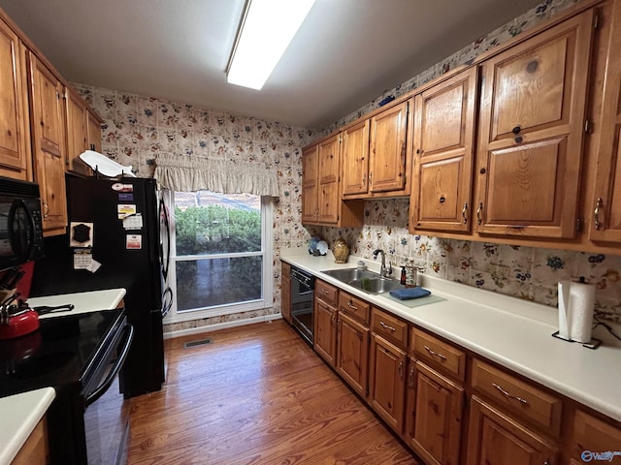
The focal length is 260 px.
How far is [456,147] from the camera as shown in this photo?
1.54 meters

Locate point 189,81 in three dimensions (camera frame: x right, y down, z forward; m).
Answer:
(-1.08, -1.35, 2.31)

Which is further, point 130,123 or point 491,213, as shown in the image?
point 130,123

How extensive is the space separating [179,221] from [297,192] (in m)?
1.49

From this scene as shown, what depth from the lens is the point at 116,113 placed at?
2.57 meters

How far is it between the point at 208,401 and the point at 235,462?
600 mm

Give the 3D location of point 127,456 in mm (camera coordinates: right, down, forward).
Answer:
(-1082, 1329, 1534)

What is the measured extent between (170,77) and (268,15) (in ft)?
4.20

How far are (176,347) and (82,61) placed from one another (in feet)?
8.86

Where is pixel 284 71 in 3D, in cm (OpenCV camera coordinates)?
(-21, -131, 211)

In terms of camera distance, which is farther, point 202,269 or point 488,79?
point 202,269

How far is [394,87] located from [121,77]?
2438 millimetres

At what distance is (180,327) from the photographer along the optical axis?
3037 mm

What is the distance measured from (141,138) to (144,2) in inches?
60.1

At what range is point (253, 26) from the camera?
4.95ft

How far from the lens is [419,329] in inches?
57.7

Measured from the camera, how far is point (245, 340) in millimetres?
2945

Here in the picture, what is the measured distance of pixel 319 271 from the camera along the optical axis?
2.55 meters

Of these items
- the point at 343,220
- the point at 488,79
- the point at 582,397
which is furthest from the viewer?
the point at 343,220

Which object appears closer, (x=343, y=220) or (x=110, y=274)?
(x=110, y=274)

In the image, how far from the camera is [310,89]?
2.43 metres

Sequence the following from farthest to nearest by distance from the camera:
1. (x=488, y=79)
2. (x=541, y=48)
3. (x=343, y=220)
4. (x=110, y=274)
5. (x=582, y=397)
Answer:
1. (x=343, y=220)
2. (x=110, y=274)
3. (x=488, y=79)
4. (x=541, y=48)
5. (x=582, y=397)

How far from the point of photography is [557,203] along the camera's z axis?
1124 mm
